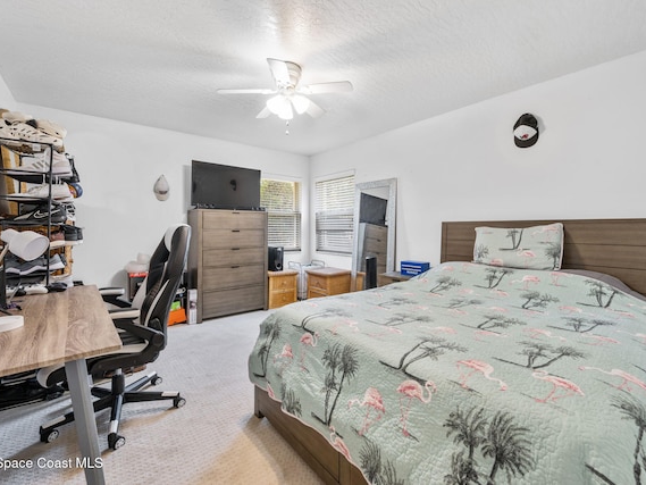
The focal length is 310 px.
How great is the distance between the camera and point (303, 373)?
155 cm

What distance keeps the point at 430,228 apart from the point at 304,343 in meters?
2.52

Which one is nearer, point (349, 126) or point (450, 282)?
point (450, 282)

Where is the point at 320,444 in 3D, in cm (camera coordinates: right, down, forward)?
(-1, 97, 147)

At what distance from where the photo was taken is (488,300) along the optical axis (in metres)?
2.19

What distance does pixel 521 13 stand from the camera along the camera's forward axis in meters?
1.86

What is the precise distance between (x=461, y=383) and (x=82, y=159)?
13.7 feet

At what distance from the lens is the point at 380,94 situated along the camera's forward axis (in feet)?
9.67

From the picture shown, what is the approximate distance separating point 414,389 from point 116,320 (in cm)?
156

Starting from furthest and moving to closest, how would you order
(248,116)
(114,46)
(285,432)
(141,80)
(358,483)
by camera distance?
(248,116), (141,80), (114,46), (285,432), (358,483)

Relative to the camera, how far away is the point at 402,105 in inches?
126

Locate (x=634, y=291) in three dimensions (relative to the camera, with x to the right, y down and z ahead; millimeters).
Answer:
(2243, 353, 2300)

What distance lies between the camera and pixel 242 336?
3430 mm

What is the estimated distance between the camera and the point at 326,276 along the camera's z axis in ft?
14.1

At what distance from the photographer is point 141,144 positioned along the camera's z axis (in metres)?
3.74

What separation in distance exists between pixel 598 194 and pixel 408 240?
1.80 m

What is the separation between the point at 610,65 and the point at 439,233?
1.88 metres

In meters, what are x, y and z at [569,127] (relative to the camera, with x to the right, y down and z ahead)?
(2.04, -0.95, 2.63)

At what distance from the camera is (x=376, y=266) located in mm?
4177

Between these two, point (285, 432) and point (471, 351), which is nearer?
point (471, 351)

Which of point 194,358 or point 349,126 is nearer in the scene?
point 194,358

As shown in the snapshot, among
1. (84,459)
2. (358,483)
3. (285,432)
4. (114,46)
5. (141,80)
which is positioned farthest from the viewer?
(141,80)

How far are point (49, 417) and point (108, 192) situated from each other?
2490 mm
